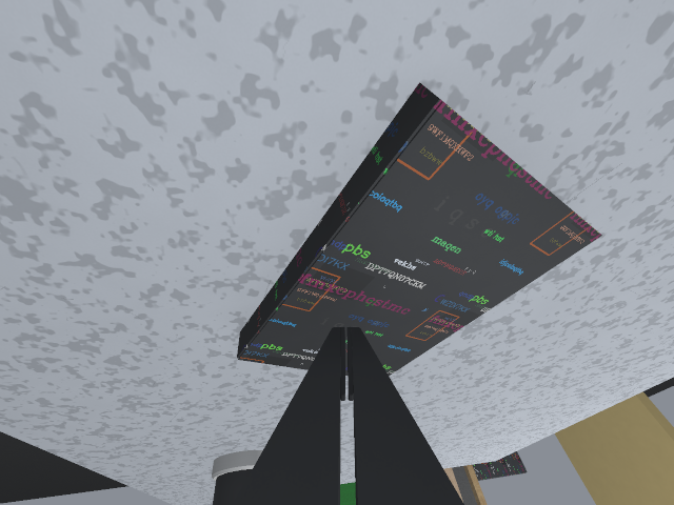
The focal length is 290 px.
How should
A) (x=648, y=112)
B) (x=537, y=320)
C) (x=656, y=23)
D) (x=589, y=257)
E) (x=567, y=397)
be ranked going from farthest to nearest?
(x=567, y=397) > (x=537, y=320) > (x=589, y=257) > (x=648, y=112) > (x=656, y=23)

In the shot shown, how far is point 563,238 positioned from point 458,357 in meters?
0.165

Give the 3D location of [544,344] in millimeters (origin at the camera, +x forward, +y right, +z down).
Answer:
(271, 196, 87)

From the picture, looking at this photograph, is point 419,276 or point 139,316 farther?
point 139,316

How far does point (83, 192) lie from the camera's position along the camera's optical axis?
111 millimetres

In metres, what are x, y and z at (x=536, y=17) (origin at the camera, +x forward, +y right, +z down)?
(0.091, 0.063, -0.074)

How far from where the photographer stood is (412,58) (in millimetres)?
94

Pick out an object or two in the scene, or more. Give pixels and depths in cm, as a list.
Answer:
- book (415, 245): 12.8 cm

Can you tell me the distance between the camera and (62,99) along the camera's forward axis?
90 mm

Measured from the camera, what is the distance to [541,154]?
12.6 centimetres

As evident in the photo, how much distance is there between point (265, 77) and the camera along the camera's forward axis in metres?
0.092

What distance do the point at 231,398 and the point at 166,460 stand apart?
0.215 metres

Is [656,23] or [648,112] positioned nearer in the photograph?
[656,23]

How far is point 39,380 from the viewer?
20.0 centimetres

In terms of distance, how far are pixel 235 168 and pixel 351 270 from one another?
0.215 feet

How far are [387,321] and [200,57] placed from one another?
0.147 metres

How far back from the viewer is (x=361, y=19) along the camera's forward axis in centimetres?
8.5

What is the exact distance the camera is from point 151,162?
4.19 inches
